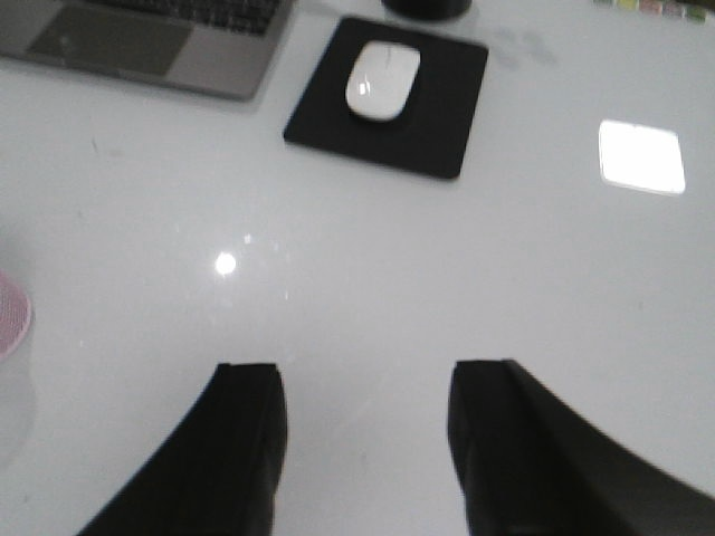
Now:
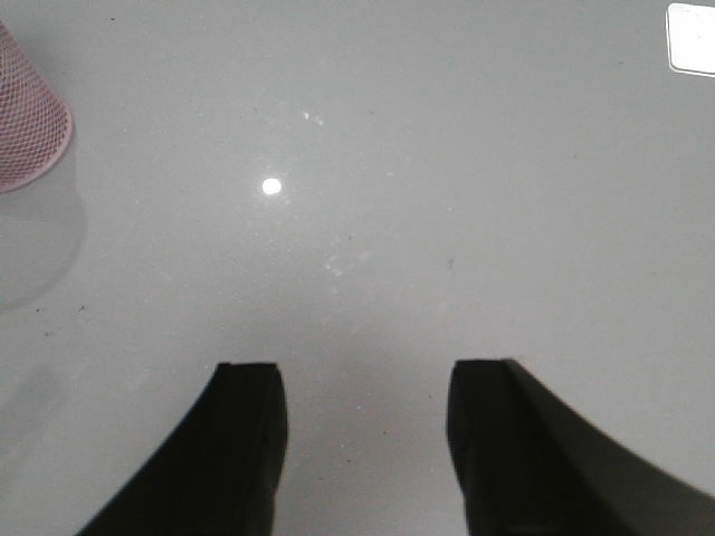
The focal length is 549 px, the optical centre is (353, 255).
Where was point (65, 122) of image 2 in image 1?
[24, 312]
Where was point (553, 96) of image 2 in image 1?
[461, 309]
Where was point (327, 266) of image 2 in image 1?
hidden
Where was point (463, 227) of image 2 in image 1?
[377, 434]
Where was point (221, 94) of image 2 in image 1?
[174, 292]
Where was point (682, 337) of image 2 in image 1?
out of view
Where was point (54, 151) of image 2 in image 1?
[13, 345]
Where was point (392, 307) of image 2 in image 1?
[309, 515]
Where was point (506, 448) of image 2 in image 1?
on the gripper
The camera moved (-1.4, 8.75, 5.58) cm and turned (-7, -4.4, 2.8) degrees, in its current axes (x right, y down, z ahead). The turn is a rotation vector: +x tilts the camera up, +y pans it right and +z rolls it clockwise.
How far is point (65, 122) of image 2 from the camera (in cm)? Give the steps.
Match in image 1: (24, 312)
Lens distortion: small
Corrected for the turn = (24, 312) rotated by (7, 4.4, -2.8) degrees = (82, 258)
Parallax in y = 258 − 122 = 136 px
Pixels from centre = 258 − 255 = 3 px
Depth = (focal length × move down − pixels from centre × move ahead) ÷ parallax = (549 × 8.75 − 3 × 5.58) ÷ 136 = (4803.75 − 16.74) ÷ 136 = 4787.01 ÷ 136 = 35.2 cm
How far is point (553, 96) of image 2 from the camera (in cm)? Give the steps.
Match in image 1: (461, 309)
Lens distortion: small
Corrected for the turn = (461, 309) rotated by (7, 4.4, -2.8) degrees = (506, 236)
Parallax in y = 236 − 96 = 140 px
Pixels from centre = 236 − 255 = -19 px
Depth = (focal length × move down − pixels from centre × move ahead) ÷ parallax = (549 × 8.75 − (-19) × 5.58) ÷ 140 = (4803.75 − (-106.02)) ÷ 140 = 4909.77 ÷ 140 = 35.1 cm
